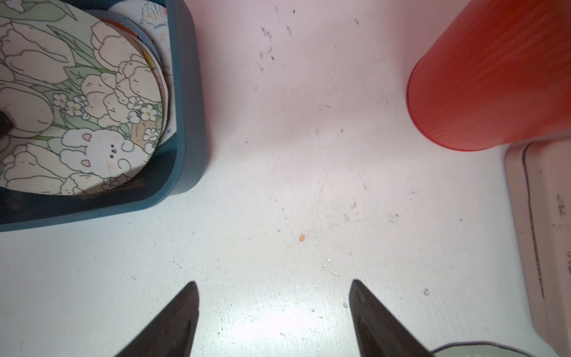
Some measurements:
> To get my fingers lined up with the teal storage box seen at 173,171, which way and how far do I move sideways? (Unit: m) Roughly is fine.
Around 0.10 m to the left.
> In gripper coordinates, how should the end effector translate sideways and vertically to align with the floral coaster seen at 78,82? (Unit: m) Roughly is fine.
Go 0.23 m to the left and 0.08 m up.
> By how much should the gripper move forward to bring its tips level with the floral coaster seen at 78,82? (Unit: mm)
About 190 mm.
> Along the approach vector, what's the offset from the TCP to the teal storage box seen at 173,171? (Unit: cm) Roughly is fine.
Close to 10 cm.
